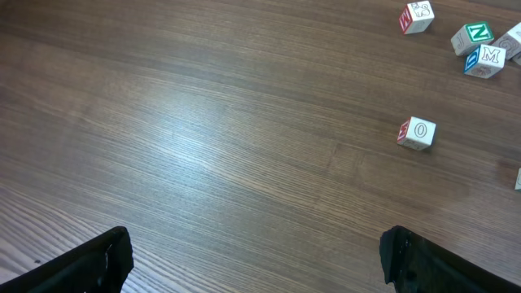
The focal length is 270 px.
wrist cam up-down from the gripper's centerline to the pale numbered cube at (x=475, y=35) (inches) = up by 2.0
end effector approach distance the pale numbered cube at (x=475, y=35) (inches) = 12.8
the pale numbered cube at (x=475, y=35) lateral side vs the fingertips = right
